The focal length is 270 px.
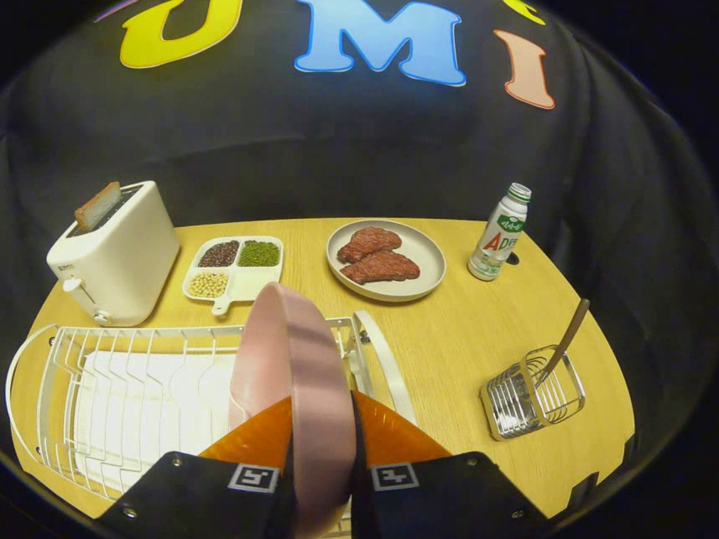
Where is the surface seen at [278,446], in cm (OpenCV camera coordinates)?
(-2.7, 7.1, 7.4)

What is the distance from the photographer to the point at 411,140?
53.6 centimetres

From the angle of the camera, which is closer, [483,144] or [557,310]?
[557,310]

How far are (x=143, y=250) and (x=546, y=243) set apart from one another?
3.637 feet

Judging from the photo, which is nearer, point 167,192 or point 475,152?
point 167,192

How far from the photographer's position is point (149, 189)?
0.329 metres

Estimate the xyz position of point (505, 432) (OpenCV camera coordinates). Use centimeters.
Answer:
(16.6, 19.5, 21.4)

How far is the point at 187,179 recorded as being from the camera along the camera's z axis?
1.606 ft

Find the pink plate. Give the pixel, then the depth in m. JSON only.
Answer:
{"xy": [296, 386], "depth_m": 0.088}

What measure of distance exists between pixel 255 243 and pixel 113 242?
0.266 meters

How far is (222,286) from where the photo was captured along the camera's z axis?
377mm

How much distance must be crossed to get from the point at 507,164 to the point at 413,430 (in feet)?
2.415

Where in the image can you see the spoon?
(565, 339)

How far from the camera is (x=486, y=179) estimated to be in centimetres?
62.4

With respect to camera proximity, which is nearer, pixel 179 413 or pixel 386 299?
pixel 179 413

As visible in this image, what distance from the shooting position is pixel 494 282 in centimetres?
46.9

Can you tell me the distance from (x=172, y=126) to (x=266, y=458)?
63.7cm

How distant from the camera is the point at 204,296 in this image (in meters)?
0.358

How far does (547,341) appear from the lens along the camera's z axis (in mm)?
353

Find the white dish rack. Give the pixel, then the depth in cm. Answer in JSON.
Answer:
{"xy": [120, 394], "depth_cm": 20.6}
